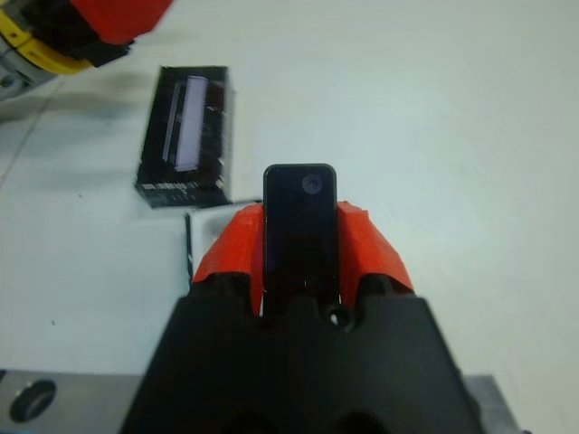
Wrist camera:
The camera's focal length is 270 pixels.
### Along the viewing direction, how far away is the surface at (412,49), in cm?
about 28.7 cm

### Along the viewing direction, how far away is the surface at (361,117), in cm?
about 23.9 cm

### Along the viewing direction, how far away is the surface at (214,197), in cm?
about 18.2 cm

